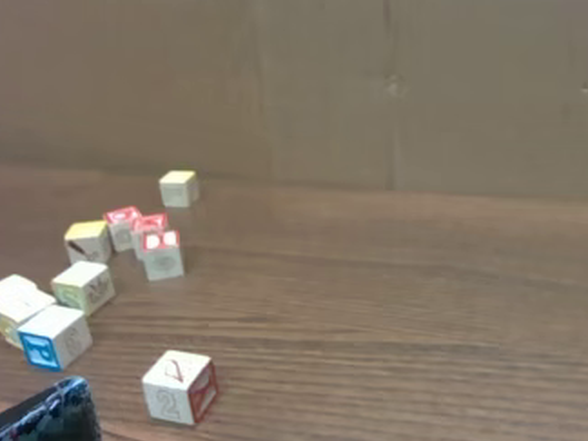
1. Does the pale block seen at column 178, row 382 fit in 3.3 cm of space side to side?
No
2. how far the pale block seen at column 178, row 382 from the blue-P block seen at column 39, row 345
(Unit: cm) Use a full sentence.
The straight-line distance between the pale block seen at column 178, row 382 and the blue-P block seen at column 39, row 345 is 12.2 cm.
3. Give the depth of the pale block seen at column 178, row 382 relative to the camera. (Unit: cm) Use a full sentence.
The camera sees the pale block seen at column 178, row 382 at a depth of 34.1 cm.
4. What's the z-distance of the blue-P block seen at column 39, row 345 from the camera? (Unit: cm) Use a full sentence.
Seen from the camera, the blue-P block seen at column 39, row 345 lies at a depth of 39.2 cm.
